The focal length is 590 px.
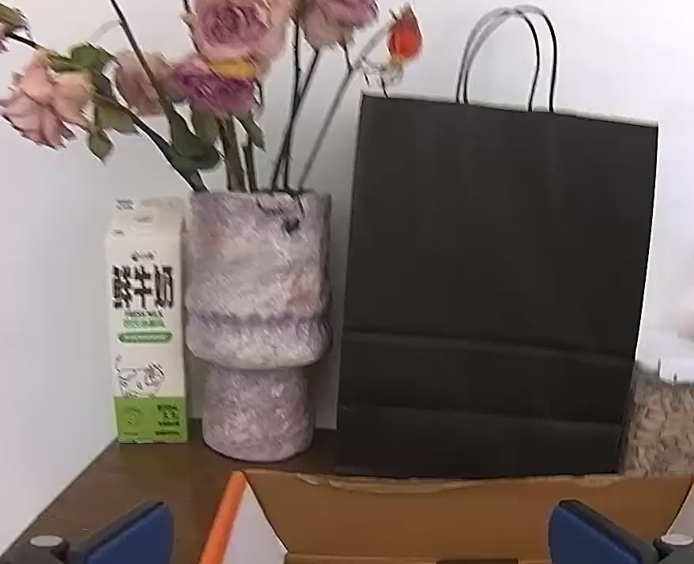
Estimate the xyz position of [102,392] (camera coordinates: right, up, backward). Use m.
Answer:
(-0.286, -0.122, -0.639)

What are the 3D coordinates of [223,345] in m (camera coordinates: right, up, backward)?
(-0.103, -0.051, -0.482)

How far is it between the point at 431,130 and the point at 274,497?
304mm

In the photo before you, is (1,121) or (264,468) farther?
(1,121)

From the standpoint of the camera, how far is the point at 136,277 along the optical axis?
1.675 feet

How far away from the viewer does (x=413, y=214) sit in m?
0.471

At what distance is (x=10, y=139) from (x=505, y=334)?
23.04 inches

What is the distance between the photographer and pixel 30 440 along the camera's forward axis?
2.179ft

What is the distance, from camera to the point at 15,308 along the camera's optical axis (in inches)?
25.05

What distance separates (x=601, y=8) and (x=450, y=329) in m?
0.371

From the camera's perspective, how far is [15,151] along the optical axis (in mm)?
607

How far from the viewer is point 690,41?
1.684 feet

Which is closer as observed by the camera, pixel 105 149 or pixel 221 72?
pixel 221 72

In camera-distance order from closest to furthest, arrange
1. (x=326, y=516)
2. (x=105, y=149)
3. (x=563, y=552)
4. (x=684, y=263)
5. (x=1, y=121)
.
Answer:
(x=563, y=552) → (x=326, y=516) → (x=105, y=149) → (x=684, y=263) → (x=1, y=121)

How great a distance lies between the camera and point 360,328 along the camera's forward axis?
1.590 feet

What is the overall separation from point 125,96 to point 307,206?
0.645 feet

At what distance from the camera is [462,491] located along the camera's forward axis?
353 mm

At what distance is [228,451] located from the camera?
51.7 centimetres

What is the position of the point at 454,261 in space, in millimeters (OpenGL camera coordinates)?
(86, 17, -471)

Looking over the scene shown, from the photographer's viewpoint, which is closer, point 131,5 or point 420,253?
point 420,253

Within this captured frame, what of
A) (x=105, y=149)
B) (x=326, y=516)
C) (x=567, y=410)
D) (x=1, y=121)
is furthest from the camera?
(x=1, y=121)

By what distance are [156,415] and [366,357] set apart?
21.4cm

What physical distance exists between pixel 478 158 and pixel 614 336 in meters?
0.184
